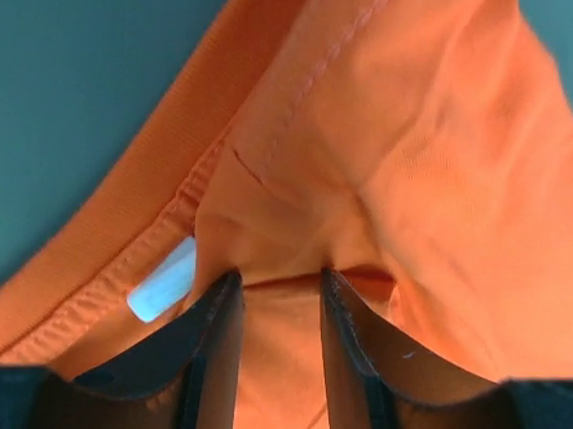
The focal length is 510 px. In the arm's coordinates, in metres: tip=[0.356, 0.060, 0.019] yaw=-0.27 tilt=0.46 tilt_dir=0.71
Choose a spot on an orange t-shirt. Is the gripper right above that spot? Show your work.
Orange t-shirt: pixel (367, 120)
Spot straight below the gripper: (278, 282)
Gap right in the image: about 0.023 m
Gap up in the image: about 0.049 m
Image right, in the arm's axes = (cos(yaw), sin(yaw)) = (cos(-0.27), sin(-0.27)) = (0.964, -0.267)
Image up, in the arm's axes = (-sin(yaw), cos(yaw)) = (0.267, 0.964)
Move = gap right * image right + gap up * image up = 0.023 * (0.964, -0.267) + 0.049 * (0.267, 0.964) = (0.035, 0.041) m
Goal = tip + move = (0.356, 0.060) + (0.035, 0.041) = (0.391, 0.101) m
Length of the move = sqrt(0.035^2 + 0.041^2) = 0.054 m
Lined up (within 0.02 m)? 0.054 >= 0.02, so no
